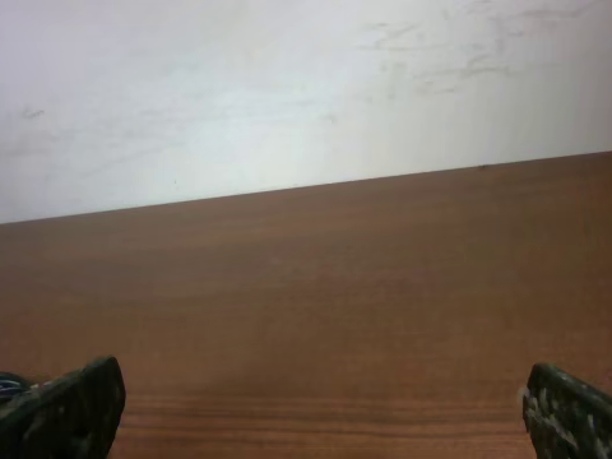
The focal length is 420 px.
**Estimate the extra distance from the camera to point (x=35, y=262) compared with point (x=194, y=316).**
18.2 cm

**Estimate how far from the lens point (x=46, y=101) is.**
63.6 cm

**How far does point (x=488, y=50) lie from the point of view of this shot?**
51.3 cm

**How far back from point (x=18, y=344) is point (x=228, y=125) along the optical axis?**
18.5 cm

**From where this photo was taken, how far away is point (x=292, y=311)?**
38.7 cm

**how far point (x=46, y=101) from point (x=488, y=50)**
63.5 cm

